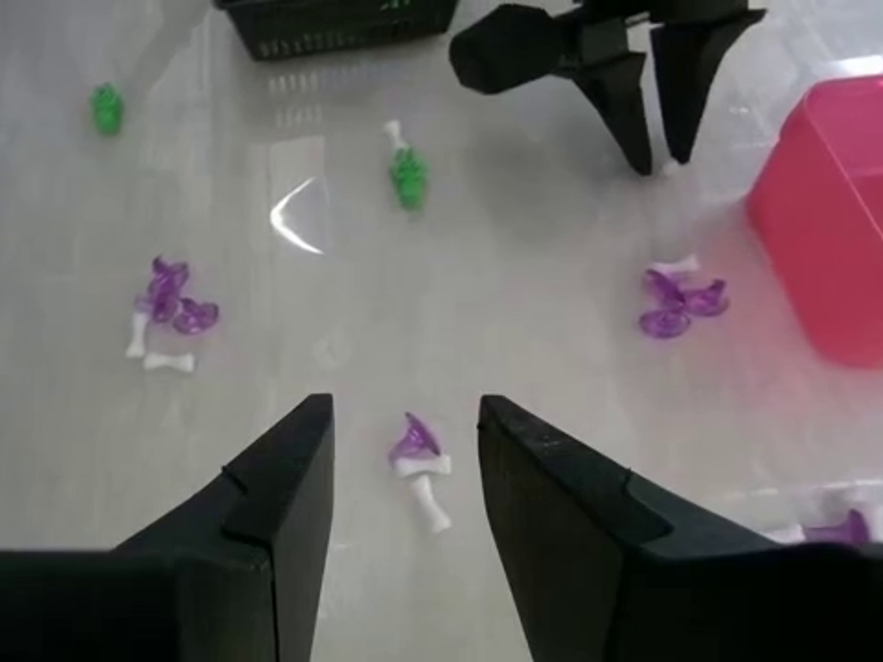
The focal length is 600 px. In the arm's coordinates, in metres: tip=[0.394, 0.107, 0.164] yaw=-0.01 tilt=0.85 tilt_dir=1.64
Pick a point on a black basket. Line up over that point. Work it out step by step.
Black basket: at (286, 28)
Going straight down, the gripper lands at: (425, 552)
Error right in the picture ≈ -0.070 m
Error up in the picture ≈ 0.295 m
Picture right, in the arm's axes = (cos(yaw), sin(yaw)) = (cos(-0.01), sin(-0.01)) = (1.000, -0.010)
Picture up, in the arm's axes = (-sin(yaw), cos(yaw)) = (0.010, 1.000)
Move = error right × picture right + error up × picture up = -0.070 × (1.000, -0.010) + 0.295 × (0.010, 1.000) = (-0.067, 0.296) m
Goal = tip + move = (0.394, 0.107) + (-0.067, 0.296) = (0.327, 0.403) m
Length of the move = √((-0.067)² + 0.296²) = 0.303 m
Lined up before the move (within 0.02 m)? 0.303 ≥ 0.02, so no
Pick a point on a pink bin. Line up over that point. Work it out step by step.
Pink bin: at (850, 201)
Going straight down, the gripper lands at: (425, 552)
Error right in the picture ≈ 0.185 m
Error up in the picture ≈ 0.129 m
Picture right, in the arm's axes = (cos(yaw), sin(yaw)) = (cos(-0.01), sin(-0.01)) = (1.000, -0.010)
Picture up, in the arm's axes = (-sin(yaw), cos(yaw)) = (0.010, 1.000)
Move = error right × picture right + error up × picture up = 0.185 × (1.000, -0.010) + 0.129 × (0.010, 1.000) = (0.186, 0.127) m
Goal = tip + move = (0.394, 0.107) + (0.186, 0.127) = (0.580, 0.234) m
Length of the move = √(0.186² + 0.127²) = 0.225 m
Lined up before the move (within 0.02 m)? 0.225 ≥ 0.02, so no
